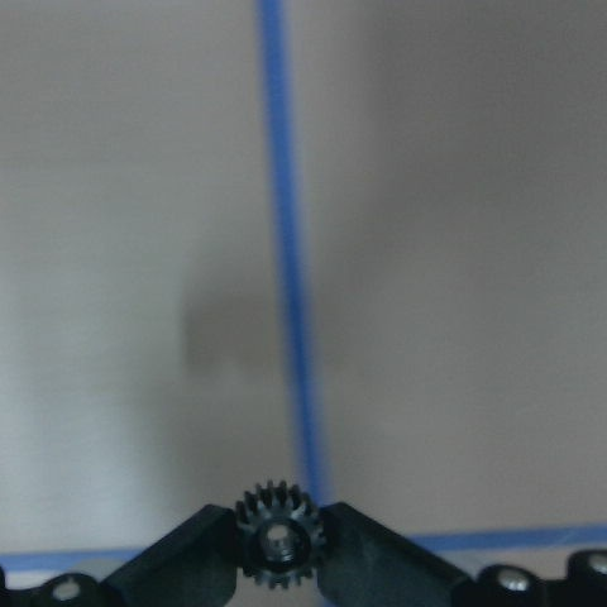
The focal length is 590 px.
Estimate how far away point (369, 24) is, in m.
0.217
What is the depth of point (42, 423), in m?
0.247
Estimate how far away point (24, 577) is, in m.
0.260
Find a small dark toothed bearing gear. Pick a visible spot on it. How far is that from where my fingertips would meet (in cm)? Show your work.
Where the fingertips would meet: at (271, 516), depth ≈ 16.0 cm
Small dark toothed bearing gear: at (277, 517), depth ≈ 13.5 cm
Forward = object depth − fingertip depth = 13.5 − 16.0 = -2.5 cm
Right of the fingertips ≈ -0.1 cm
Down from the fingertips ≈ -0.8 cm
Straight-line distance = √(forward² + right² + down²) = √((-2.5)² + (-0.1)² + (-0.8)²) = 2.6 cm
